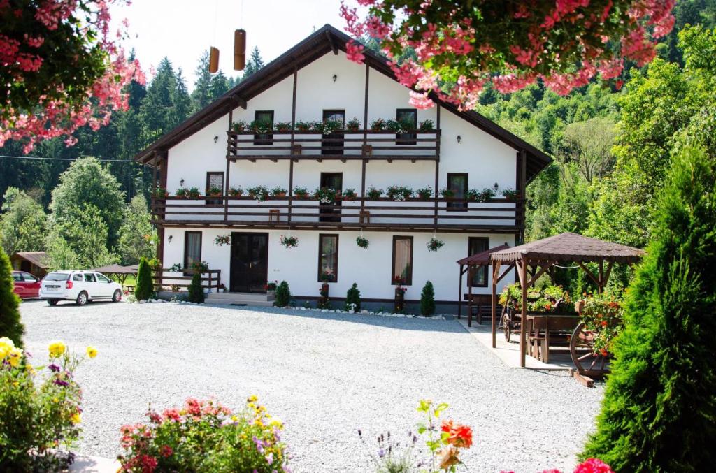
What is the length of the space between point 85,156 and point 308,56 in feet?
158

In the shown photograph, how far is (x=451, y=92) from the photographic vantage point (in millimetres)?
4273

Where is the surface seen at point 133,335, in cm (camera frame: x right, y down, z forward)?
(-544, 239, 1445)

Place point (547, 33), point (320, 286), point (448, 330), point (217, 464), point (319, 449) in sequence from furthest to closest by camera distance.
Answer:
1. point (320, 286)
2. point (448, 330)
3. point (319, 449)
4. point (217, 464)
5. point (547, 33)

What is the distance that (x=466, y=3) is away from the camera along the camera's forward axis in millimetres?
3117

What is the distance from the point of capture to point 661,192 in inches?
183

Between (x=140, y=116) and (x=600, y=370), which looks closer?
(x=600, y=370)

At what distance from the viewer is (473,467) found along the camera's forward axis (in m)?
5.70

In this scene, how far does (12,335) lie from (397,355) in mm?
7887

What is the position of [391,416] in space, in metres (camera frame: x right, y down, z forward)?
(0.41, 2.23, 7.39)

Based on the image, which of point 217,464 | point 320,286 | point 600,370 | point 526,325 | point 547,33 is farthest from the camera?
point 320,286

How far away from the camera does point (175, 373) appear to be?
9.78 metres

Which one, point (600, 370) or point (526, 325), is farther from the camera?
point (526, 325)

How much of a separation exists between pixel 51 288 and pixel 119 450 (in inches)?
760

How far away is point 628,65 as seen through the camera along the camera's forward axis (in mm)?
52062

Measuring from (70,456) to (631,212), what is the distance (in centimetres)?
2653

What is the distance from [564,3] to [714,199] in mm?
2377

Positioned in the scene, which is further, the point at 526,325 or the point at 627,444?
the point at 526,325

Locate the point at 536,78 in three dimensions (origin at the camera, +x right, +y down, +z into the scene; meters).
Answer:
(1.15, -1.01, 3.83)

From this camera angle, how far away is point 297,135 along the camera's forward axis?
24453mm

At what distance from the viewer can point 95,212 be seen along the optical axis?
44.3 m

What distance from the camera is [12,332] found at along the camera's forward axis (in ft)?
20.1

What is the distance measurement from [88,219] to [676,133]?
3619cm
